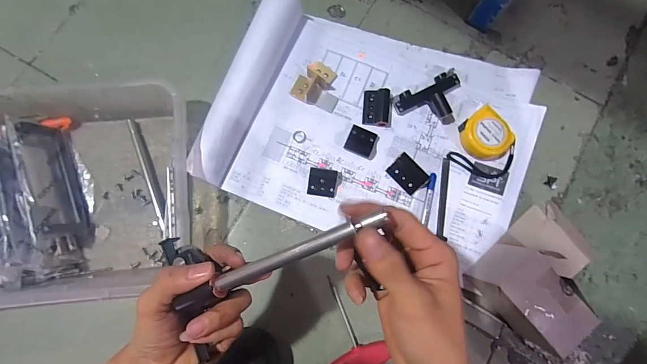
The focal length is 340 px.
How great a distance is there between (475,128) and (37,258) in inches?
23.32

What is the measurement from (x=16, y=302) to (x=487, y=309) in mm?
582

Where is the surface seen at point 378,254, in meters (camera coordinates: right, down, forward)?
(0.035, 0.046, 0.213)

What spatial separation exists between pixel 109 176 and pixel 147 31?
22.7cm

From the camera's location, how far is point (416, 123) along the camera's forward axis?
50.5cm

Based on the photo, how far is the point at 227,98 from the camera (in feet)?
1.50

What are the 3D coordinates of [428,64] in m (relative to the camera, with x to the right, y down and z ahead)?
(0.163, -0.181, 0.518)

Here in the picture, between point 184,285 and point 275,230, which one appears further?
point 275,230

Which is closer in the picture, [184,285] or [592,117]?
[184,285]

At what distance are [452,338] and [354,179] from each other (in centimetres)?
29.2

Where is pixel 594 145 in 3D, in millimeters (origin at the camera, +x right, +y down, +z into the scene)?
(413, -56, 511)

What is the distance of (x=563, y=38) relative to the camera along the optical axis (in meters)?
0.53

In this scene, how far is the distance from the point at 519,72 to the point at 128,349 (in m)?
0.60

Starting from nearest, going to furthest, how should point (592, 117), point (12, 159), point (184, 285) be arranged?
point (184, 285)
point (12, 159)
point (592, 117)

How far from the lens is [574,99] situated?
1.702 feet

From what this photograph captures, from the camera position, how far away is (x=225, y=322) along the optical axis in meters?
0.26

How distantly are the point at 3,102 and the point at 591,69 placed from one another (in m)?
0.83

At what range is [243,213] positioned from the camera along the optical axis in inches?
18.98

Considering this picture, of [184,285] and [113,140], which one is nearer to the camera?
[184,285]

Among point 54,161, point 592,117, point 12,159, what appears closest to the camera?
point 12,159

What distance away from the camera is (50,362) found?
444mm

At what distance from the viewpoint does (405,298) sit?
21.5 centimetres

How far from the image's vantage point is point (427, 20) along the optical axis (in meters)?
0.53
